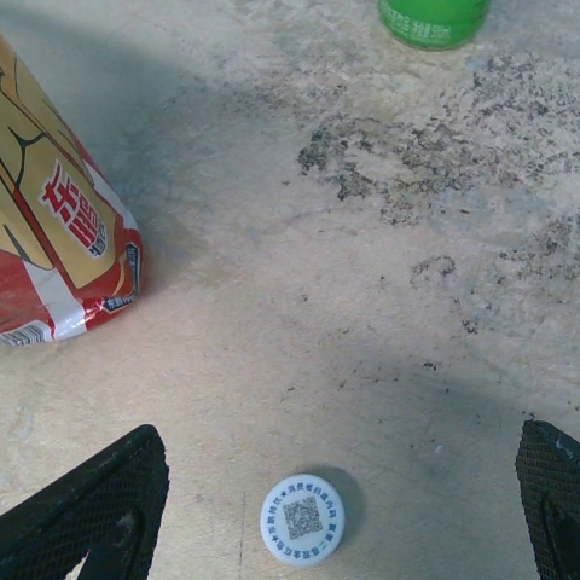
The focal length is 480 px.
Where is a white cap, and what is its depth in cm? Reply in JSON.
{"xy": [303, 514], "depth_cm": 16.4}
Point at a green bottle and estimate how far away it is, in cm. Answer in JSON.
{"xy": [433, 24], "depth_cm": 26.6}
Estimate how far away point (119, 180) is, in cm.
23.9
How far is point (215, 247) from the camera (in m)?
0.223
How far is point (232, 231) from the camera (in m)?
0.228
